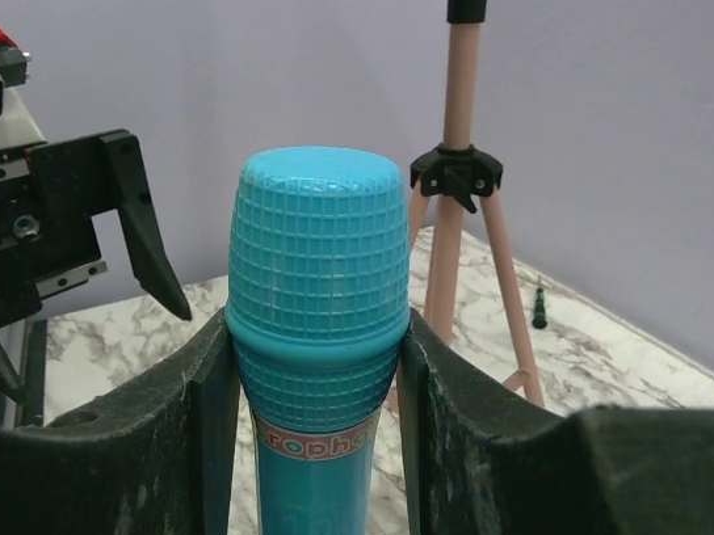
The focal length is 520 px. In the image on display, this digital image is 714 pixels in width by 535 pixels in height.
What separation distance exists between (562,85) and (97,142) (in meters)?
0.639

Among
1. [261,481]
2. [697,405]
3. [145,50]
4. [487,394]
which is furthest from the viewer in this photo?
[145,50]

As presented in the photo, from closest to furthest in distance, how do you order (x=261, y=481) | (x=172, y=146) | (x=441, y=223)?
(x=261, y=481), (x=441, y=223), (x=172, y=146)

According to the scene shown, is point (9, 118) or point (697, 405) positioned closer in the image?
point (9, 118)

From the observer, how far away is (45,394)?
23.46 inches

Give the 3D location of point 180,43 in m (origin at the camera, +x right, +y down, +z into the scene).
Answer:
(-0.246, -0.311, 0.699)

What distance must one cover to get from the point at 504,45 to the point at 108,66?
0.586 meters

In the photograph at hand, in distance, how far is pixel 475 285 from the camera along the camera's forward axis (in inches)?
31.48

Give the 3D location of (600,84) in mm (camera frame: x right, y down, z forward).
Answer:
(320, -241, 670)

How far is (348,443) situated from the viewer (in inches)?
4.91

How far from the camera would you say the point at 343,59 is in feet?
2.689

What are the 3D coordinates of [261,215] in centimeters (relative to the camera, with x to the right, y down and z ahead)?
(-1.9, -1.0, 10.2)

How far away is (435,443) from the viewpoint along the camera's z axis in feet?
0.298

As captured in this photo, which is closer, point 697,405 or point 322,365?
point 322,365

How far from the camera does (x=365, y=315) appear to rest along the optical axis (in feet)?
0.355

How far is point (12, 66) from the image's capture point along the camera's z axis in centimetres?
26.3

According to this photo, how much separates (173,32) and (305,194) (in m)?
0.709

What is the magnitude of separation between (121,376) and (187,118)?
37.5 cm

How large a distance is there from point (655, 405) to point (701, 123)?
31.9cm

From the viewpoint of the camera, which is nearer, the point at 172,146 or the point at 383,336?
the point at 383,336

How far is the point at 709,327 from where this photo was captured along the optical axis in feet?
2.035

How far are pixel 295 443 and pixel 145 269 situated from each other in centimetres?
23.6

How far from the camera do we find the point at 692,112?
1.900 ft
